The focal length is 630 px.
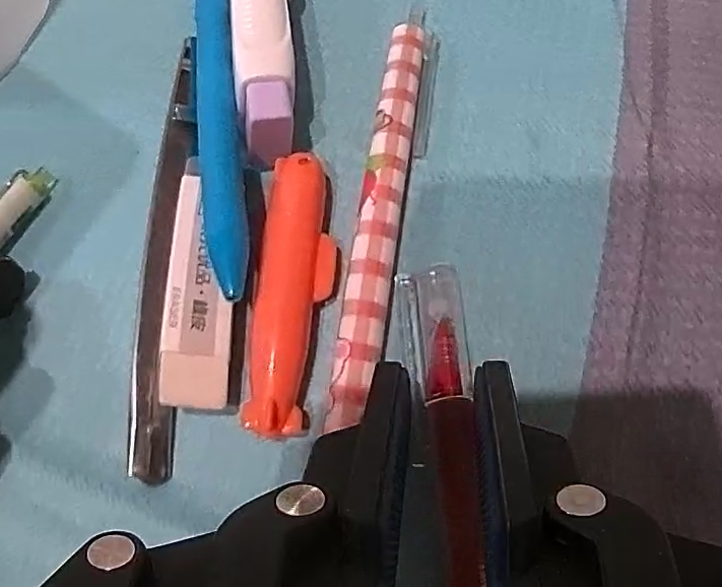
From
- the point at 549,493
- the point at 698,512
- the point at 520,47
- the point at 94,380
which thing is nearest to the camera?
the point at 549,493

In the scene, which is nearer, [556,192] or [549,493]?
[549,493]

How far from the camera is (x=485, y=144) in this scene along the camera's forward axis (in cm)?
15.7

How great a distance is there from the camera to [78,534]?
0.133 metres

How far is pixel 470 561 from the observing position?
11.7 centimetres

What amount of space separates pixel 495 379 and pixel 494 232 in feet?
0.158

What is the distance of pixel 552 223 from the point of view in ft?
0.481

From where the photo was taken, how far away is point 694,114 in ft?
0.498

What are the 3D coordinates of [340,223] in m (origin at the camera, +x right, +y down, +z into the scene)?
(-0.005, -0.017, 0.154)

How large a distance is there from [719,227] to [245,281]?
0.119 metres

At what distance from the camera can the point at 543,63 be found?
0.164 metres

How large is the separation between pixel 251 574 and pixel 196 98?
0.401 feet

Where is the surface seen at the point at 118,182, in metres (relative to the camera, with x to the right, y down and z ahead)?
(-0.070, -0.030, 0.167)

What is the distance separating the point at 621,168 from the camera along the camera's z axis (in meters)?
0.149

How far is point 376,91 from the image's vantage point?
166 mm

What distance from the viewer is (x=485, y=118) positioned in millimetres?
160

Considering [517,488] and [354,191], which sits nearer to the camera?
[517,488]

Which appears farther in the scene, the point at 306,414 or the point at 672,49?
the point at 672,49

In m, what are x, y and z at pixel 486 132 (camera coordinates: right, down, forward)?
(0.033, -0.042, 0.158)

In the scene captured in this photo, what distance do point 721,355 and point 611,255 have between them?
3.7 cm

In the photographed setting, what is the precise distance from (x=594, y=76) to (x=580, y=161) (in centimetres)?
3.0

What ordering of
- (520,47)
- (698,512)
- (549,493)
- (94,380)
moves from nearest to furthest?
(549,493) < (698,512) < (94,380) < (520,47)

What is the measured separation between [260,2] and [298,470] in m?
0.119
